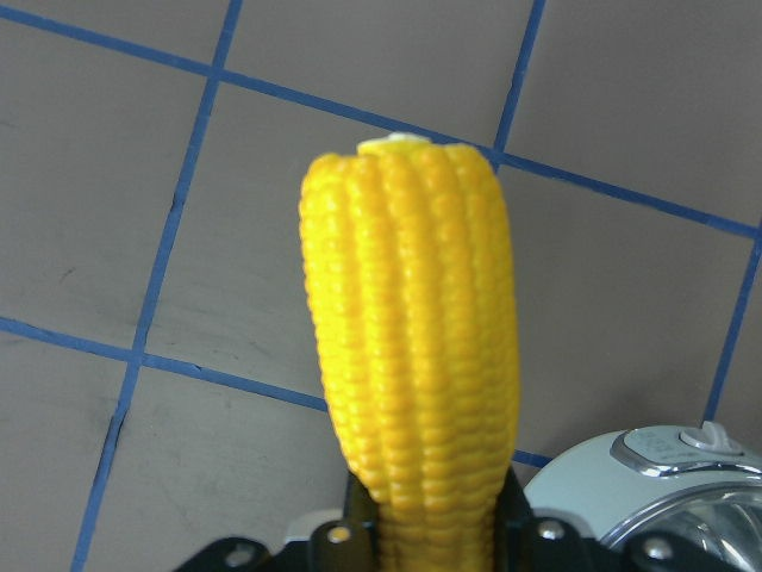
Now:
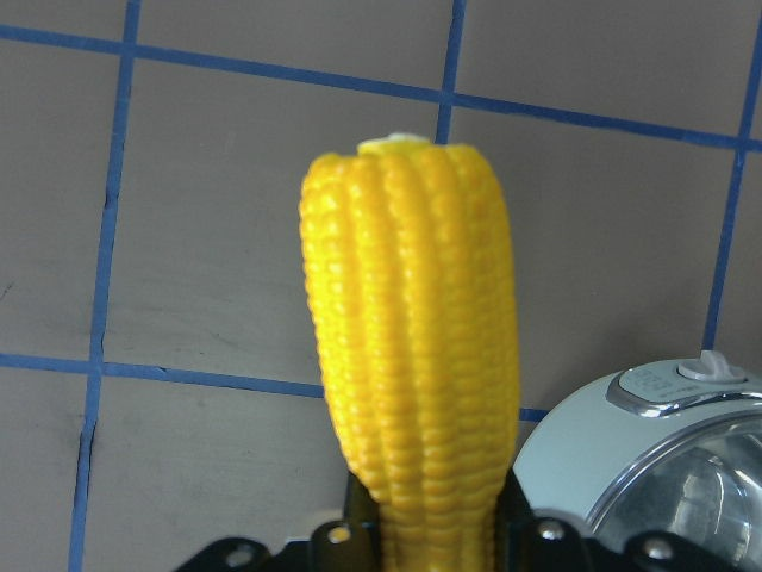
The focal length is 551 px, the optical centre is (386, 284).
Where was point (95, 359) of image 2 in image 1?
[137, 349]
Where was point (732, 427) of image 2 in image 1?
[725, 495]
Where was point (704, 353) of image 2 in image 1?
[706, 424]
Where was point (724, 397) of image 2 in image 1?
[719, 466]
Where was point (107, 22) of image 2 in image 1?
[201, 45]
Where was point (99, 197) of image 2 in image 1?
[166, 201]
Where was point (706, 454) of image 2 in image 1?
[695, 520]
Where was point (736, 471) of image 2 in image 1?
[721, 540]
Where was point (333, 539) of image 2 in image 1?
on the gripper
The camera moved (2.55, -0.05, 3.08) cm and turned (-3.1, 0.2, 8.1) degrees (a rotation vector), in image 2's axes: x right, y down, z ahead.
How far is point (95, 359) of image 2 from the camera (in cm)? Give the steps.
Same point in image 1: (137, 349)
Lens distortion: small
Without the rotation = (137, 349) rotated by (3.1, -0.2, -8.1) degrees = (146, 353)
Disparity in x = 146 - 95 = 51 px
Pixels from centre = 146 - 386 = -240 px
Depth = (focal length * move right - pixels from centre * move ahead) / disparity = (551 * 2.55 - (-240) * 3.08) / 51 = (1405.05 - (-739.2)) / 51 = 2144.25 / 51 = 42.0 cm
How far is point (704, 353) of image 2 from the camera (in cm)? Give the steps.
Same point in image 1: (706, 424)
Lens distortion: small
Without the rotation = (706, 424) rotated by (3.1, -0.2, -8.1) degrees = (715, 347)
Disparity in x = 715 - 704 = 11 px
Pixels from centre = 715 - 386 = 329 px
Depth = (focal length * move right - pixels from centre * move ahead) / disparity = (551 * 2.55 - 329 * 3.08) / 11 = (1405.05 - 1013.32) / 11 = 391.73 / 11 = 35.6 cm
